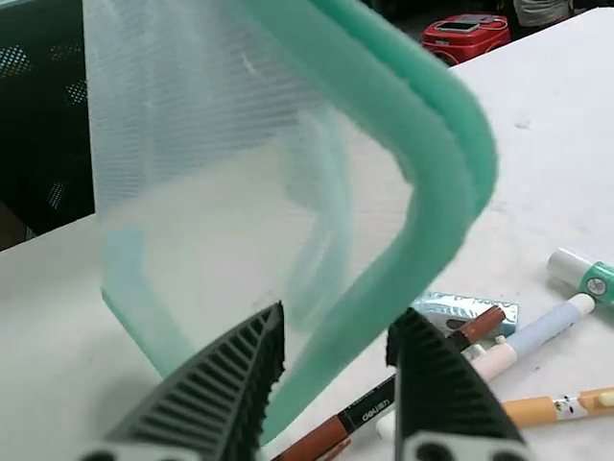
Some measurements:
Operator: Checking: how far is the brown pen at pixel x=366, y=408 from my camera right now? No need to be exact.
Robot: Looks like 20 cm.
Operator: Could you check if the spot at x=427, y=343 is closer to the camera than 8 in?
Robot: Yes
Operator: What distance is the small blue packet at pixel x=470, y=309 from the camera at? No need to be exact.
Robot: The camera is 24 cm from the small blue packet at pixel x=470, y=309.
